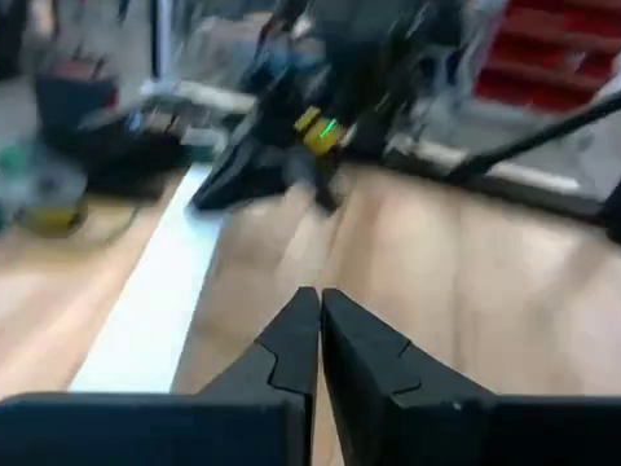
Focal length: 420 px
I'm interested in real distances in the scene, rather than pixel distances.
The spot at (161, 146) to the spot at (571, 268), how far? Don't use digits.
Fifty-four centimetres
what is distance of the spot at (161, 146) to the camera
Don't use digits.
Fifty-four centimetres
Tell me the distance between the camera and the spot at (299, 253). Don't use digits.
Forty-five centimetres
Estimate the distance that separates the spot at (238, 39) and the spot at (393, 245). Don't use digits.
Two hundred twenty-one centimetres
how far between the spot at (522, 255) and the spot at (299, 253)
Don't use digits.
Twenty-nine centimetres
